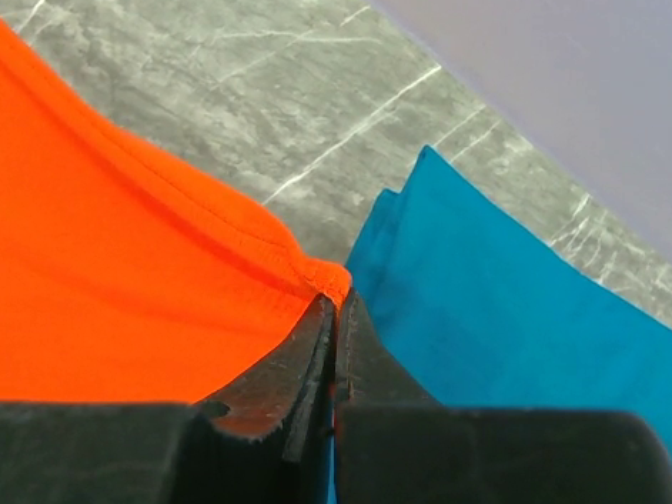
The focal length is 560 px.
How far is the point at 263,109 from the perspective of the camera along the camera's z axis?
1.183 ft

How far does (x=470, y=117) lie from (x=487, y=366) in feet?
0.662

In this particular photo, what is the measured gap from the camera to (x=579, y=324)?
33.8 centimetres

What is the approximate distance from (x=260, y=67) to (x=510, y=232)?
0.191m

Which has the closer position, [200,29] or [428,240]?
[428,240]

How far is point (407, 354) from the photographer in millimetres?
291

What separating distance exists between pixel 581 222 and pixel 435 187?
18.8 centimetres

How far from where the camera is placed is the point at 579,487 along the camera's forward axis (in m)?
0.031

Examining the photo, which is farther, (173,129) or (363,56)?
(363,56)

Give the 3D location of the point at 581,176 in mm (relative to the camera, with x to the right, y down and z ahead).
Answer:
(201, -62, 449)

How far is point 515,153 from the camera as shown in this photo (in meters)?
0.429

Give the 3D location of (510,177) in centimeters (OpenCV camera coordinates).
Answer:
(13.3, -5.7, 42.3)

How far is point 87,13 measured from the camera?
332 mm

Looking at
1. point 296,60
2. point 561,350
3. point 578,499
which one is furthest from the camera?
point 296,60

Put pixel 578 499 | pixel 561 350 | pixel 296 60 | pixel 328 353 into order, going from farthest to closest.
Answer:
pixel 296 60
pixel 561 350
pixel 328 353
pixel 578 499

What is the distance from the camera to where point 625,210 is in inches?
17.82

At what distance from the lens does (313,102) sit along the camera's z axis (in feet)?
1.228

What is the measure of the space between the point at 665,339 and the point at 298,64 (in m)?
0.300

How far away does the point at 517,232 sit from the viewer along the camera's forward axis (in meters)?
0.335

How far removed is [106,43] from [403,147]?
19.9cm

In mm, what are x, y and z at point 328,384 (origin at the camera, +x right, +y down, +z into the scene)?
(-1, 22, 95)

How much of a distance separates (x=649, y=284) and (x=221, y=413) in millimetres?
471

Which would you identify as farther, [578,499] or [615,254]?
[615,254]
